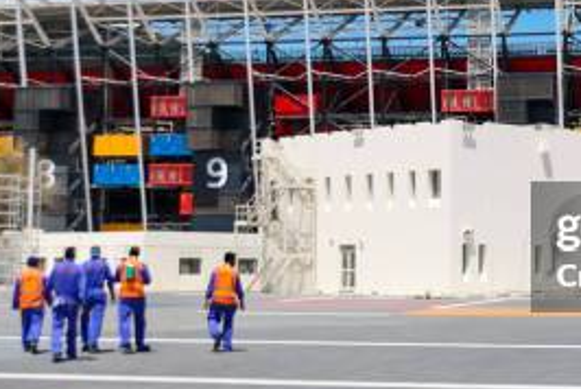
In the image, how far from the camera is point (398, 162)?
48.0m

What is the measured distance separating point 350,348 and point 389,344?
1243 millimetres

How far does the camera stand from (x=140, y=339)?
73.9ft

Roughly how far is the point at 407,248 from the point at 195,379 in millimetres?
29806

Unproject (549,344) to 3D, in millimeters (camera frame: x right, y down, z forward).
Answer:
(4838, 2808, 23020)

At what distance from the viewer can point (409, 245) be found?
155 feet

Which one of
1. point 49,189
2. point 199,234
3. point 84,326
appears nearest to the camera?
point 84,326

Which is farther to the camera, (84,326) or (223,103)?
(223,103)

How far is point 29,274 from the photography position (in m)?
22.3

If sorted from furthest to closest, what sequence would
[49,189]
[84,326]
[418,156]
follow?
[49,189]
[418,156]
[84,326]

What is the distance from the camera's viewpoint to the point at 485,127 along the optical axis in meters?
47.2

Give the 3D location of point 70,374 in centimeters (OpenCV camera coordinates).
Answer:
(-323, 265, 1898)

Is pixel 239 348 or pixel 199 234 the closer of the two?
pixel 239 348

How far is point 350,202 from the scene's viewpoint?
51.4m

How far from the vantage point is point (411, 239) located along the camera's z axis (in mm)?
47236

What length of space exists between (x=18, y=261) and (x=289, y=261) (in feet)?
45.8

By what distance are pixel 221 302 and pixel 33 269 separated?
3372 mm

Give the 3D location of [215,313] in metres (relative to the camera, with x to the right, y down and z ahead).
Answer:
(-1.31, 2.08, 22.19)

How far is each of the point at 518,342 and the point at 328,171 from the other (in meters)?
29.3

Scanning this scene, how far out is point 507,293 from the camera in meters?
47.8

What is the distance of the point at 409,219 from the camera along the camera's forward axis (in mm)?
47499

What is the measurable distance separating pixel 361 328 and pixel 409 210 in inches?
764

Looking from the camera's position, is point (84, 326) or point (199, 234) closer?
point (84, 326)
